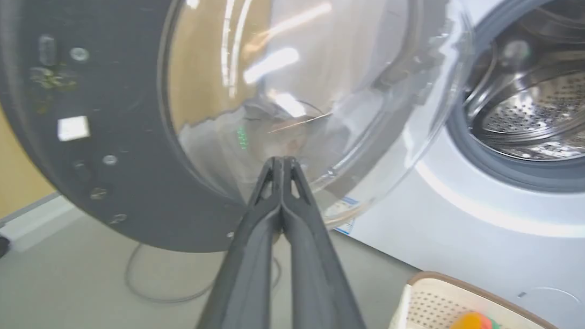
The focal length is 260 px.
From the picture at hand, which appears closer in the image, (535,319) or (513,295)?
(535,319)

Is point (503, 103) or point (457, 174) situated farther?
point (503, 103)

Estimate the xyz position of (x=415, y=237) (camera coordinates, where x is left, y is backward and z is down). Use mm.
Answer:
(-271, -595, 161)

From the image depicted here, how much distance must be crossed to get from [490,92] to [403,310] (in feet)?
2.097

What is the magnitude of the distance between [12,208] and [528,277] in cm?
107.9

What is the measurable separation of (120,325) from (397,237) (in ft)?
1.962

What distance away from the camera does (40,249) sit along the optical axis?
0.604 metres

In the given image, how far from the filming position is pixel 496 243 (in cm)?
51.4

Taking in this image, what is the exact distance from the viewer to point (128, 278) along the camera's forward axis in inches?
22.92

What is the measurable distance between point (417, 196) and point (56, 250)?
2.727 ft

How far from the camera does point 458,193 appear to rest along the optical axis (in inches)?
20.22

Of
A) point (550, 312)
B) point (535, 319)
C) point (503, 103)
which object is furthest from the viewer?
point (503, 103)

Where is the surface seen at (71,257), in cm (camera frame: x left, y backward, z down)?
(51.6, -60.0, 21.9)

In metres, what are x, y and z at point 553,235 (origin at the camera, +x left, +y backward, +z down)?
(-0.462, -0.459, 0.127)

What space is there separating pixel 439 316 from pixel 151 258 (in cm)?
63.2

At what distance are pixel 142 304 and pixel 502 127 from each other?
3.239 feet

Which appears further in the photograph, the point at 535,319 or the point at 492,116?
the point at 492,116

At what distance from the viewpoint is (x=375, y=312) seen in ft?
1.883

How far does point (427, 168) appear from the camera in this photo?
51.6 cm

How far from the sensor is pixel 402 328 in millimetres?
396

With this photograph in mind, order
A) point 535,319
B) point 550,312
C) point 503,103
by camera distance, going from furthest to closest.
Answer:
point 503,103 → point 550,312 → point 535,319

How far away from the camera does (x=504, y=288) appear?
556 mm

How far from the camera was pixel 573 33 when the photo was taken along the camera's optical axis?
1.717 feet
